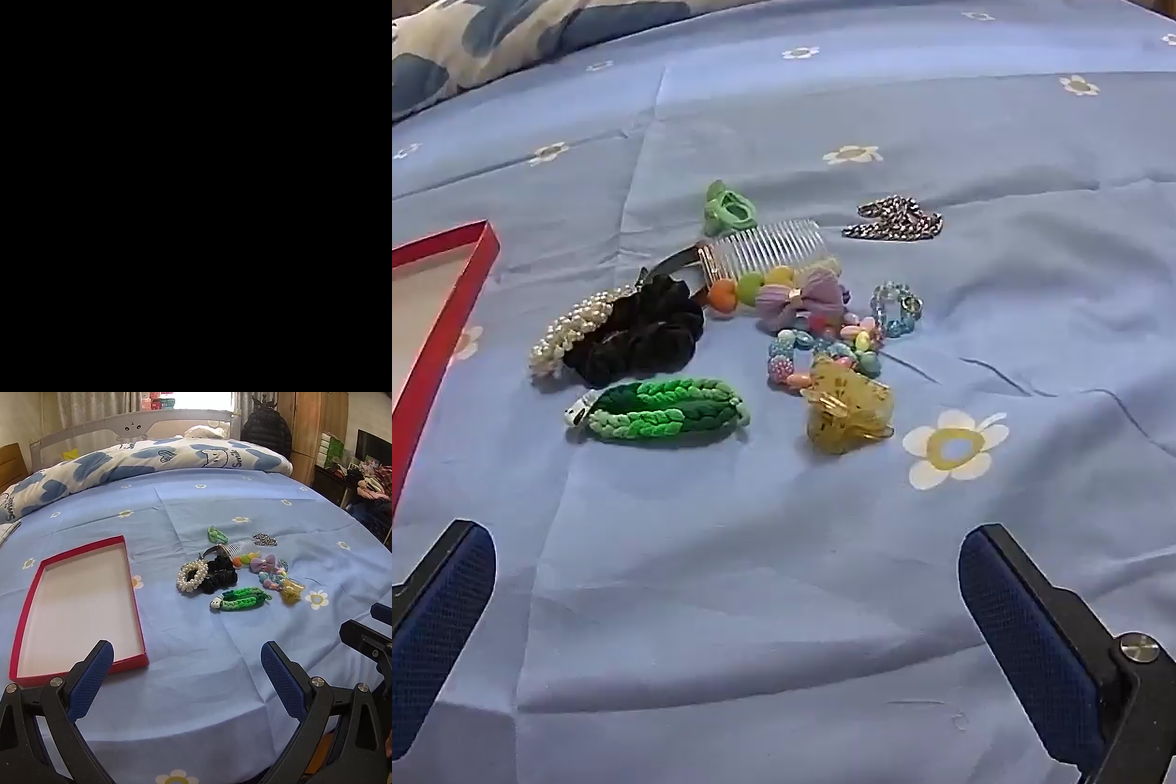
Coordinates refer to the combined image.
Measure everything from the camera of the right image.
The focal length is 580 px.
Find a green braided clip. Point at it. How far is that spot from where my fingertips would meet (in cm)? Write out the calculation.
Where the fingertips would meet: at (727, 522), depth ≈ 12.9 cm
Green braided clip: at (665, 413), depth ≈ 26.9 cm
Forward = object depth - fingertip depth = 26.9 - 12.9 = 14.0 cm
Right of the fingertips ≈ -2.8 cm
Down from the fingertips ≈ -1.3 cm
Distance = √(forward² + right² + down²) = √(14.0² + (-2.8)² + (-1.3)²) = 14.3 cm
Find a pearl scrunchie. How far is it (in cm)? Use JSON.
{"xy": [571, 329], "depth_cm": 31.0}
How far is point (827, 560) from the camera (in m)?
0.208
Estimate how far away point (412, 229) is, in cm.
53.9
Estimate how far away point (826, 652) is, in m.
0.179
